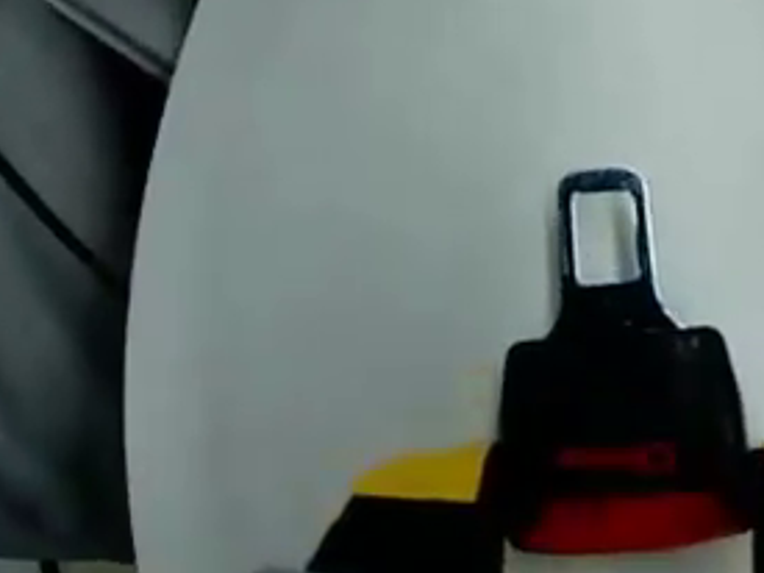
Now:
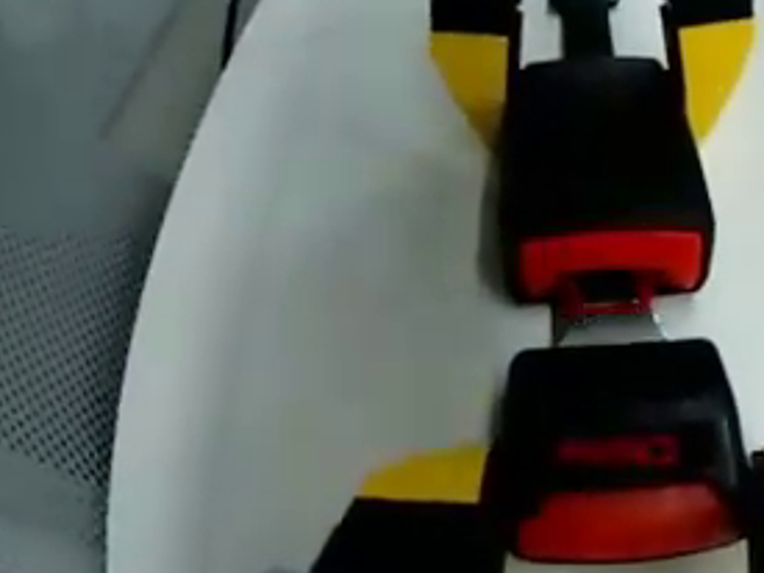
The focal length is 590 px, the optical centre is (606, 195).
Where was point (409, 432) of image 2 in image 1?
out of view
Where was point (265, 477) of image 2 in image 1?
out of view
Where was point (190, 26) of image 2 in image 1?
out of view
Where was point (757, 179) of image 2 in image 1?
out of view
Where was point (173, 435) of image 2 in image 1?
out of view
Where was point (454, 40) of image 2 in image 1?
out of view
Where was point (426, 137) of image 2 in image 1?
out of view
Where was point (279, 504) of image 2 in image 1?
out of view
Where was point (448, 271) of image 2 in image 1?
out of view
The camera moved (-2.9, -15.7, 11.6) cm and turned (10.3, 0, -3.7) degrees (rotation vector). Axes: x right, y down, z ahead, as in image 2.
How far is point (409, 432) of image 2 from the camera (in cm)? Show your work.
In image 1: out of view, so can't triangulate
Depth by eye ≈ 13.0 cm
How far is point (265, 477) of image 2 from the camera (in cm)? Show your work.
In image 1: out of view, so can't triangulate
Depth by eye ≈ 11.9 cm
